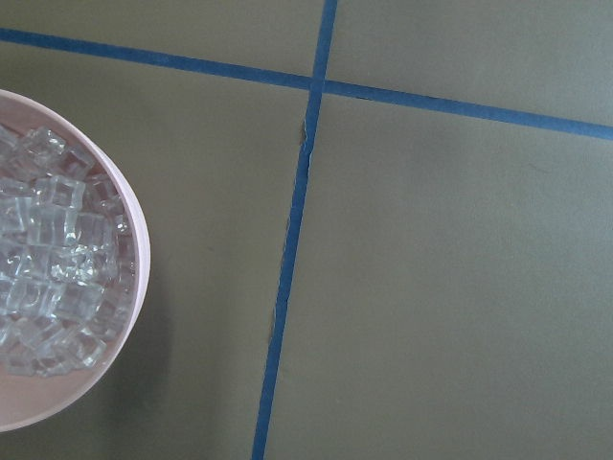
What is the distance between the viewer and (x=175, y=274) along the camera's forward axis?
1.141ft

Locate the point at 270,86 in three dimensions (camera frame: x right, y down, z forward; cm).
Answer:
(-2.9, -11.0, 34.2)

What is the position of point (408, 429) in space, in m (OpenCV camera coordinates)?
(0.081, 0.162, 0.356)

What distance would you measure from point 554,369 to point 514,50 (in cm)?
25.5

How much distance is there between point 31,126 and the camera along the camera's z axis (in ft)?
0.944

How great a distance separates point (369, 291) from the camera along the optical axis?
1.151 feet

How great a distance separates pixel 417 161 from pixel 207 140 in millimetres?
164

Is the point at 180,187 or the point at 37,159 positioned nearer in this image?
the point at 37,159

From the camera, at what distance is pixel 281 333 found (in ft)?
1.152

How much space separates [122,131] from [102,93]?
33mm

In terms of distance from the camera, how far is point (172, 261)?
34.7cm

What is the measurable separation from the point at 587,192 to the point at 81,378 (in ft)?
1.282

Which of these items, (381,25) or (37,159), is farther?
(381,25)

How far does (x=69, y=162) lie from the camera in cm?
29.7

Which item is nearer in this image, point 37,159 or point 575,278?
point 37,159

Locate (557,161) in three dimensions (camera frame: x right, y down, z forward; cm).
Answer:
(19.6, -5.3, 34.7)

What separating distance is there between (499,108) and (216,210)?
0.768 ft

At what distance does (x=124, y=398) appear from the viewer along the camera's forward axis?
0.352m

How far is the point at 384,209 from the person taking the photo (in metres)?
0.348

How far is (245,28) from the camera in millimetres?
340

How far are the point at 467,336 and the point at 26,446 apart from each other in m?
0.364
